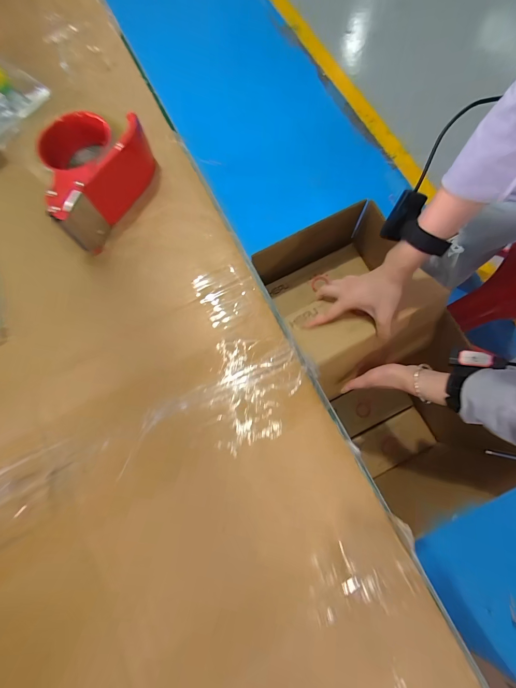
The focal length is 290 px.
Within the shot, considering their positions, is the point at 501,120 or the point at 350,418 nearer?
the point at 501,120

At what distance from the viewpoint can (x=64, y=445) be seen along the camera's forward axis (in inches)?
10.86

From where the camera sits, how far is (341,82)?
1.295 metres

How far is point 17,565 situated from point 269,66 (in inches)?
75.12

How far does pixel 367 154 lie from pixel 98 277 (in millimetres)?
1364

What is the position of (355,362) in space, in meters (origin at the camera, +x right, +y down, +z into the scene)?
(0.181, 0.034, 0.537)

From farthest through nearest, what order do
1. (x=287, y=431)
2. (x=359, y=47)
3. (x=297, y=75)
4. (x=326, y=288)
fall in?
(x=359, y=47) > (x=297, y=75) > (x=326, y=288) > (x=287, y=431)

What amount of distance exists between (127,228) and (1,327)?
168mm

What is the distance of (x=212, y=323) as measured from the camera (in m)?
0.308

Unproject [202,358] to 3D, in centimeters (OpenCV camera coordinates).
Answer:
(-5.7, 1.5, 29.9)

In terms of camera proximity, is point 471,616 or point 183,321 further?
point 471,616

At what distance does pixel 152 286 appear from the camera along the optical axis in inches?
12.62

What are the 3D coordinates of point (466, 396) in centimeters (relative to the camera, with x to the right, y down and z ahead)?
(27.8, 6.9, 38.6)

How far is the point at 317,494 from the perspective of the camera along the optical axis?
0.271m

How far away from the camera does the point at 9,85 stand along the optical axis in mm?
374

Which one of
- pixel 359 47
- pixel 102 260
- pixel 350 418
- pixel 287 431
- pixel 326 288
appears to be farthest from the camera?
pixel 359 47

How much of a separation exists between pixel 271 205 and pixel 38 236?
128.4cm

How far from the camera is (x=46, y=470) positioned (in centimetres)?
27.3

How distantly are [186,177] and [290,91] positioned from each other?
1.426 m

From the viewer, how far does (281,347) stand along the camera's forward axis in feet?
0.986

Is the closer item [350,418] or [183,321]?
[183,321]

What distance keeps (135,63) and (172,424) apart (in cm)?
48.7

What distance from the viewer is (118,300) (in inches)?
12.32
